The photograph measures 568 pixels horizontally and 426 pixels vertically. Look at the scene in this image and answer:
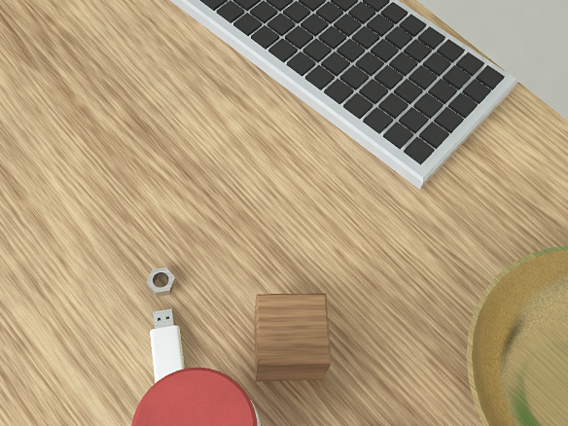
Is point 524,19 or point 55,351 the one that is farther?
point 524,19

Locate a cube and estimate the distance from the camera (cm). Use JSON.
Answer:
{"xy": [291, 337], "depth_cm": 38.9}

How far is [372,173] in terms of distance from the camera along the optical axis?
493 mm

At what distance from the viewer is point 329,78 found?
1.673 feet

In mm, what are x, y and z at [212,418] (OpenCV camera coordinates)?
(-33, 94, 311)

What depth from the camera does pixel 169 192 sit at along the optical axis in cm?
47.5

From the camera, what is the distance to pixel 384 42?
530 millimetres

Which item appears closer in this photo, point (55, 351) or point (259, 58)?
point (55, 351)

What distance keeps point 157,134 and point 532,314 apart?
0.29m

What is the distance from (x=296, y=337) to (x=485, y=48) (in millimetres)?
1556

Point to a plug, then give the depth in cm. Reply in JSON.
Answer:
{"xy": [165, 344], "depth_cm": 41.5}

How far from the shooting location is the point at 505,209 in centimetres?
48.7

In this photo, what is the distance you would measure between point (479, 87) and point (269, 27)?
0.560 ft

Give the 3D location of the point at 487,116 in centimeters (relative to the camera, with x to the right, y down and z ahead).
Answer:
(15.8, -7.5, 52.0)

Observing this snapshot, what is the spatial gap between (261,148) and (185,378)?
0.22m

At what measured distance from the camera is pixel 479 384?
0.40 metres

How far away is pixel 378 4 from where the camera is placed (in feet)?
1.80

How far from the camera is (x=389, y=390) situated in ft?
1.38
